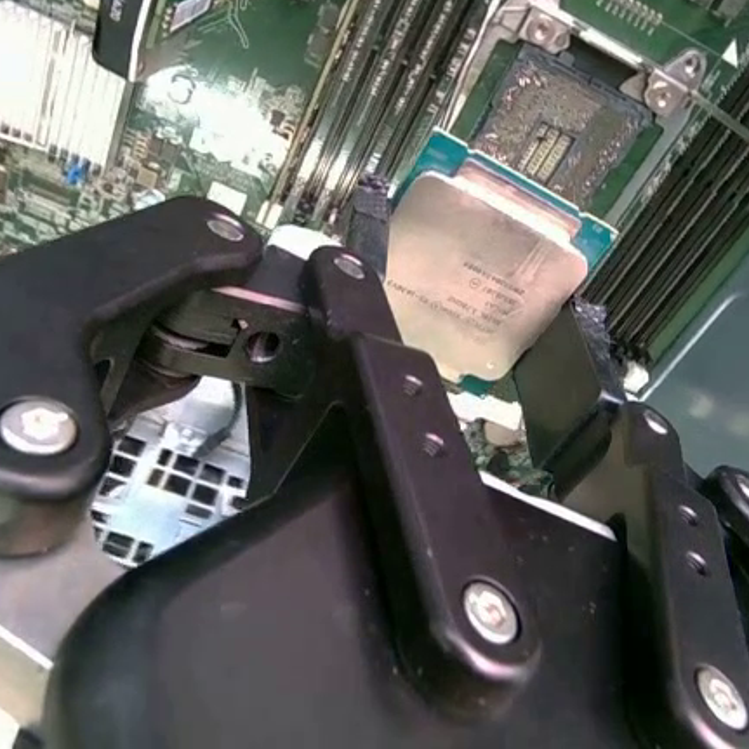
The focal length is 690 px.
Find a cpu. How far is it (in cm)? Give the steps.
Pixel: (485, 273)
Edge pixels: (389, 217), (554, 317)
Span in the image = sqrt((554 - 389)**2 + (317 - 217)**2) = 193 px
True span ~ 4.2 cm
Distance from the camera = focal length * true span / span in the image = 690 * 4.2 / 193 = 15.0 cm
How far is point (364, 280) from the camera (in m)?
0.108
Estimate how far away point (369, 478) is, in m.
0.074
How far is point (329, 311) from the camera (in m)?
0.096
